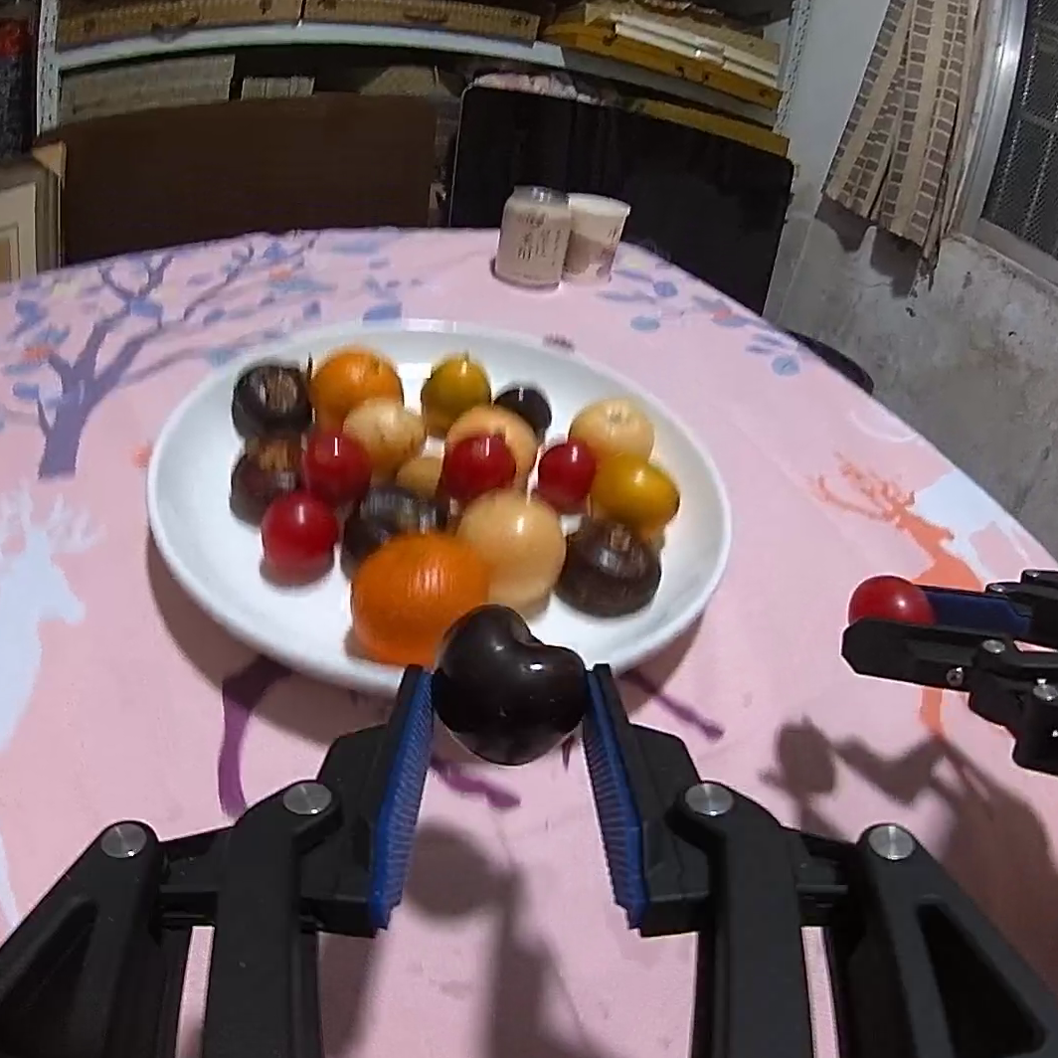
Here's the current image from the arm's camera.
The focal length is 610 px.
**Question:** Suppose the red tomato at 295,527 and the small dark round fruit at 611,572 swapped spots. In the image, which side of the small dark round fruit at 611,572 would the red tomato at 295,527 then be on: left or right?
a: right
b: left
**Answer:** a: right

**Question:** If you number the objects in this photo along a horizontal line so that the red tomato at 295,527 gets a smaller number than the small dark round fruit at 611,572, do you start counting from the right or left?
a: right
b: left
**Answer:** b: left

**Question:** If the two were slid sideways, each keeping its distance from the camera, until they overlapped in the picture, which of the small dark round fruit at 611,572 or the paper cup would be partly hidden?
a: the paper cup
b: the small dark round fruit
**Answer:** a: the paper cup

